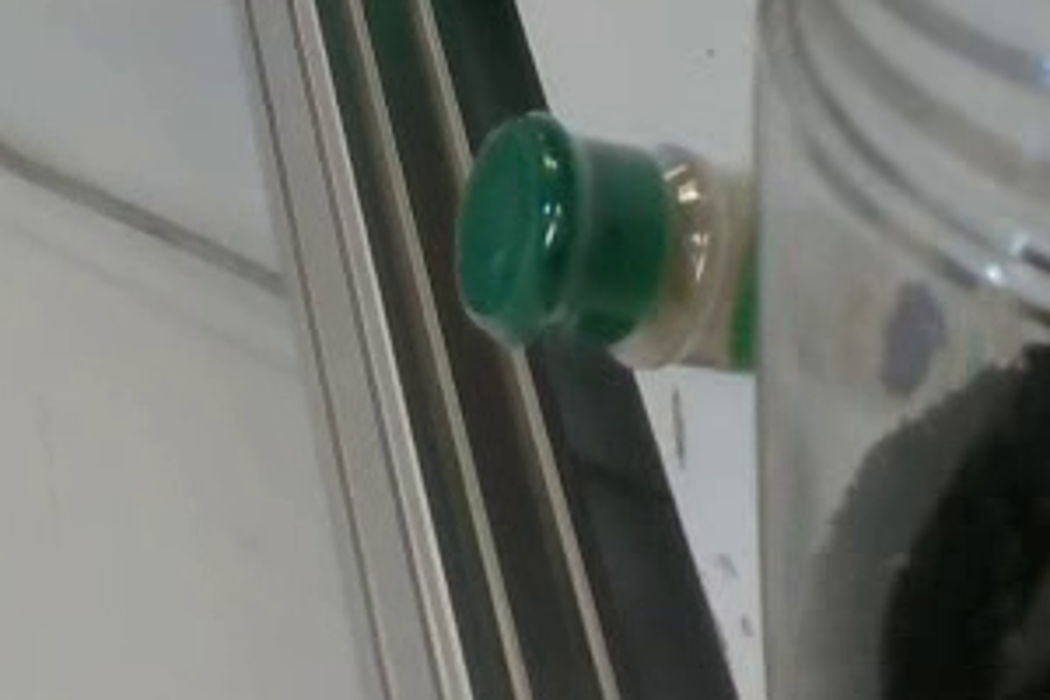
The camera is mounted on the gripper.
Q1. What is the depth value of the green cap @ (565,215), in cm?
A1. 33.7 centimeters

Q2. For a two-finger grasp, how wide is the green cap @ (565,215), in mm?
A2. 37 millimeters

